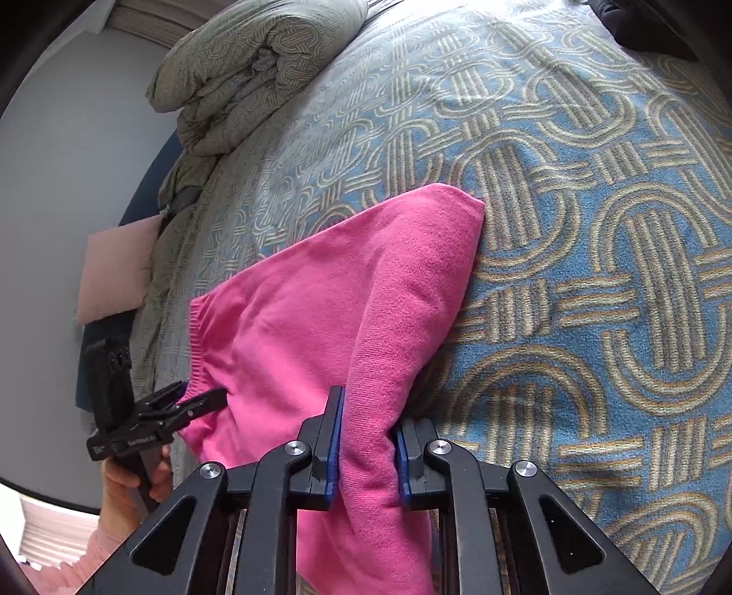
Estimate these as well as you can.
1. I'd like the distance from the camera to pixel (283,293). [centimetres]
17.7
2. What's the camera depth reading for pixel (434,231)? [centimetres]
10.5
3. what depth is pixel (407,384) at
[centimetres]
9.5
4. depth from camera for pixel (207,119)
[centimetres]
64.6
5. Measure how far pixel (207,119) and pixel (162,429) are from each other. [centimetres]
97.2
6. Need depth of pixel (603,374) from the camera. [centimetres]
6.9
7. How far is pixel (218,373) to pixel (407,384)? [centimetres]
21.4
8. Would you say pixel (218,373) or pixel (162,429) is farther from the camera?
pixel (218,373)
